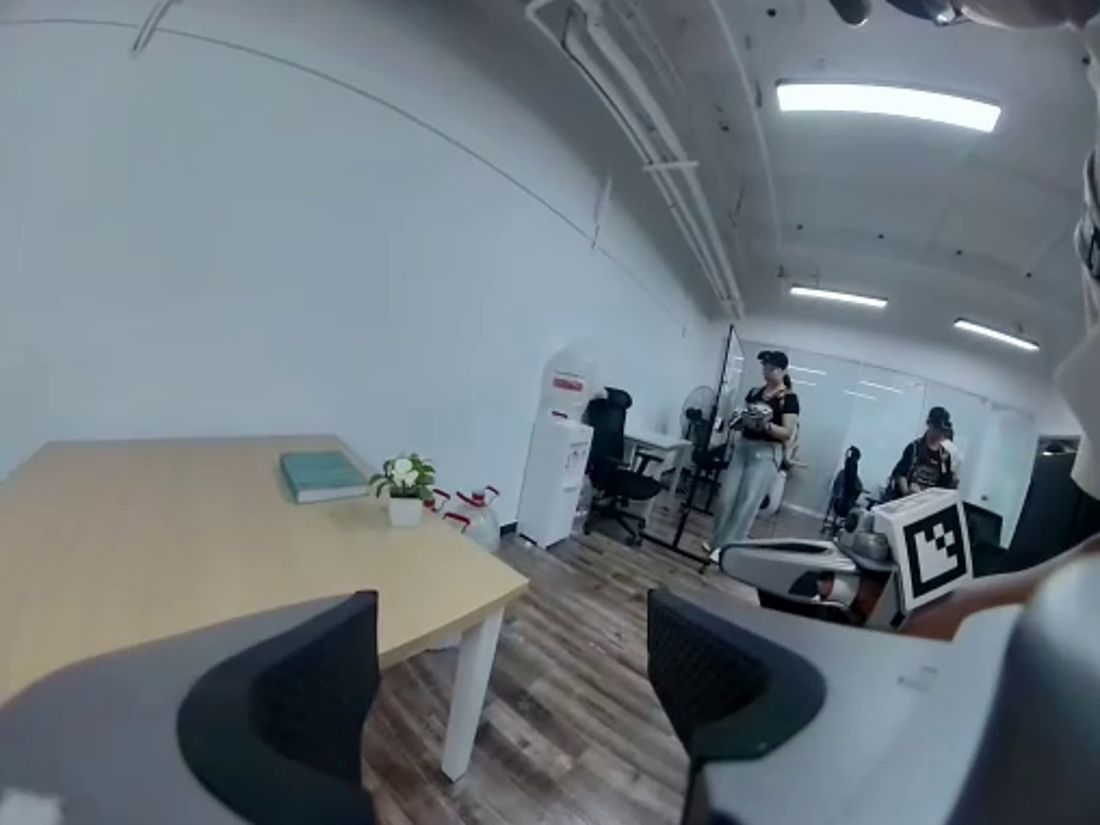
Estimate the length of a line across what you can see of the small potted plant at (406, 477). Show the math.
True span ≈ 11.7 cm
Endpoints: (390, 511), (417, 457)
Span in pixels = √((417 - 390)² + (511 - 457)²) = 60 px
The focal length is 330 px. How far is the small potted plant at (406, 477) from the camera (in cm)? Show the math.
Depth = focal length × true span / span in pixels = 330 × 11.7 / 60 = 64.3 cm
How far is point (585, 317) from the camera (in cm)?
221.5
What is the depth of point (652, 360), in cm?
328.9
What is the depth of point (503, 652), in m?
1.225
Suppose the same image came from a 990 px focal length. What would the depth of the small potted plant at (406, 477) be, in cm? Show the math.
Depth = focal length × true span / span in pixels = 990 × 11.7 / 60 = 193.1 cm
